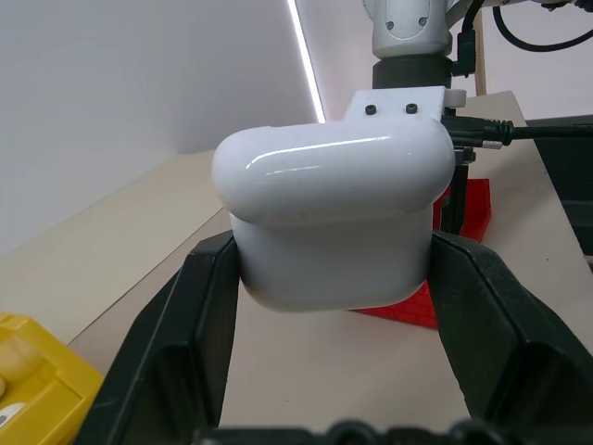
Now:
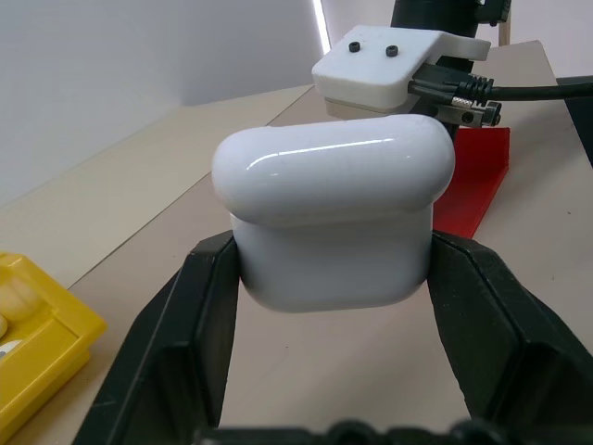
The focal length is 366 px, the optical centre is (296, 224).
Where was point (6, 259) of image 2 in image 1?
[11, 321]
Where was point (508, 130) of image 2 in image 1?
[487, 180]
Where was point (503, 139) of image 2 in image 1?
[484, 189]
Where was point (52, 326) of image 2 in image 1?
[55, 388]
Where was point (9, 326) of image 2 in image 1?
[7, 387]
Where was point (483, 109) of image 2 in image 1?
moved
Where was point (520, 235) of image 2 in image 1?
hidden
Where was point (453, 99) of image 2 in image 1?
hidden
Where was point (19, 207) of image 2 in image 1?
[16, 259]
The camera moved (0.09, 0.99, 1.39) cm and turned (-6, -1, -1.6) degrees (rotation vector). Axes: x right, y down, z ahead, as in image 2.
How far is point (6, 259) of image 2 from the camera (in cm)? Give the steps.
Same point in image 1: (11, 321)
Lens distortion: too large to triangulate
Depth ≈ 20.9 cm
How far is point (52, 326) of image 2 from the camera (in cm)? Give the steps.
Same point in image 1: (55, 388)
Lens distortion: small
Without the rotation = (55, 388) rotated by (6, 1, 1.6) degrees = (69, 336)
Parallax in x = 69 − 52 = 17 px
Pixels from centre = 69 − 296 = -227 px
Depth = (focal length × move right − pixels from centre × move ahead) ÷ parallax = (366 × 0.09 − (-227) × 1.39) ÷ 17 = (32.94 − (-315.53)) ÷ 17 = 348.47 ÷ 17 = 20.5 cm
